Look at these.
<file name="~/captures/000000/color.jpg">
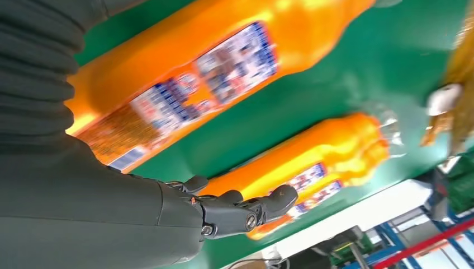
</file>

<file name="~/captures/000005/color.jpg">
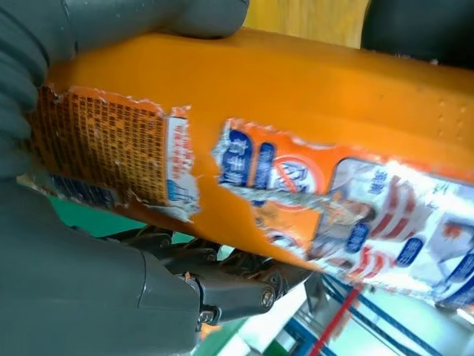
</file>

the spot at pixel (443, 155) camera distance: 8.7 centimeters
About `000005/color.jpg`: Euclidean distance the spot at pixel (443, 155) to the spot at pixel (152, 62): 9.1 centimeters
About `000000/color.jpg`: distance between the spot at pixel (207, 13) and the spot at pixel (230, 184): 20.3 centimeters
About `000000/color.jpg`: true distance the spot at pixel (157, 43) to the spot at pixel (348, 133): 24.1 centimeters
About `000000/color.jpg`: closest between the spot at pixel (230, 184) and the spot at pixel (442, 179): The spot at pixel (230, 184)
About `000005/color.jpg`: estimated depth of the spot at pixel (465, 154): 8.6 centimeters
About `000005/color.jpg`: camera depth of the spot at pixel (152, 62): 10.2 centimeters
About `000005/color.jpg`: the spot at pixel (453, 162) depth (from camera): 8.7 centimeters
